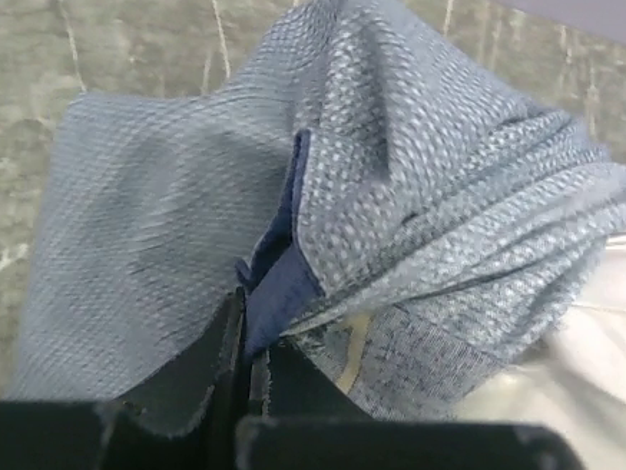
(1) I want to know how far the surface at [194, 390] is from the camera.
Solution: From where the picture was taken, the surface at [194, 390] is about 8cm away.
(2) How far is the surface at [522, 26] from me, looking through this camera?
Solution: The surface at [522, 26] is at a depth of 56cm.
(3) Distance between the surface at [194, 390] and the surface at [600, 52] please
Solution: The straight-line distance between the surface at [194, 390] and the surface at [600, 52] is 68cm.
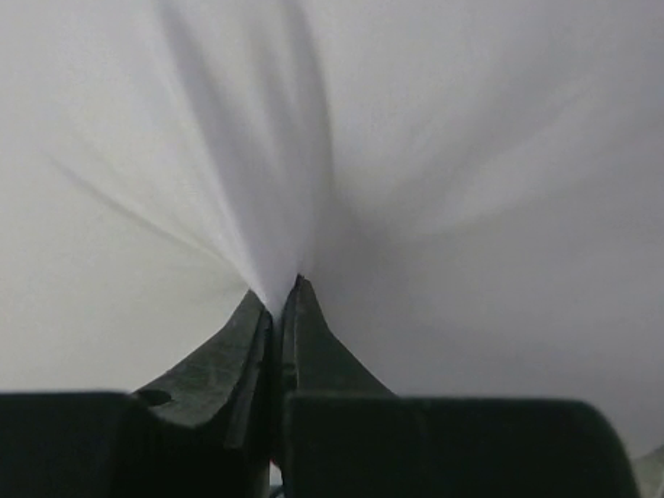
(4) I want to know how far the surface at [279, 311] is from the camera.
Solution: From where the picture was taken, the surface at [279, 311] is about 12cm away.
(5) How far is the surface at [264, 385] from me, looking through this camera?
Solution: The surface at [264, 385] is at a depth of 8cm.
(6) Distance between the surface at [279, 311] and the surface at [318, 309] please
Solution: The straight-line distance between the surface at [279, 311] and the surface at [318, 309] is 1cm.
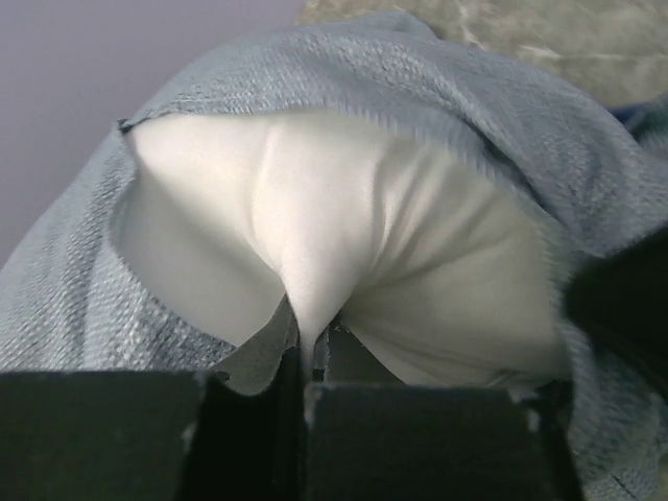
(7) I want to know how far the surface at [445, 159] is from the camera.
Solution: From where the picture was taken, the surface at [445, 159] is about 12cm away.
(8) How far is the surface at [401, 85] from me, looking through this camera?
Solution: The surface at [401, 85] is at a depth of 13cm.
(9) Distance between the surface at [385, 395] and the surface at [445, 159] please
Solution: The straight-line distance between the surface at [385, 395] and the surface at [445, 159] is 10cm.
